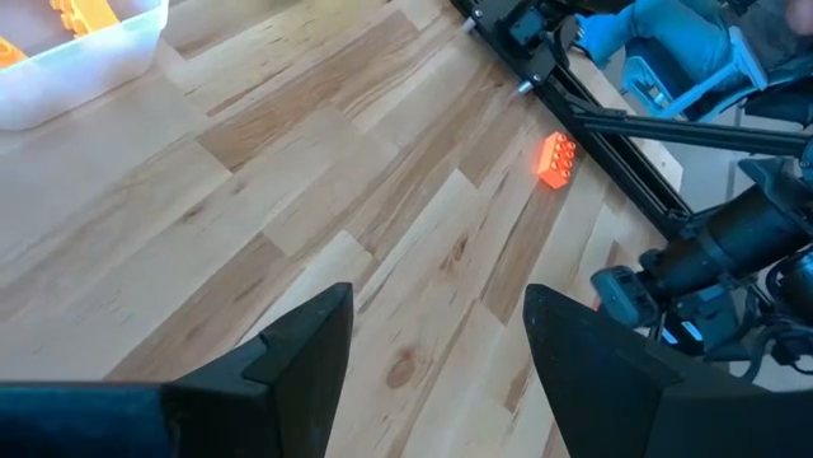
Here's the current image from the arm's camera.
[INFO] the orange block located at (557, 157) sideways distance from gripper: 162 mm right.
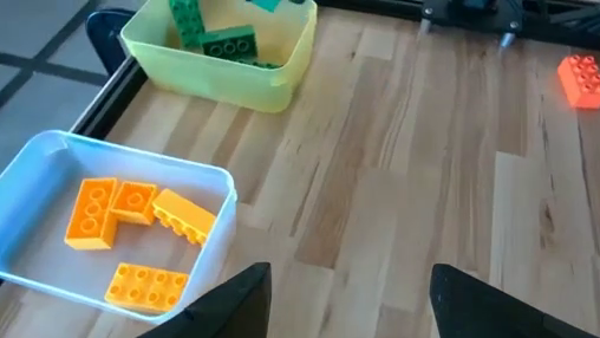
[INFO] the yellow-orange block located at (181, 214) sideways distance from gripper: 132 mm left.
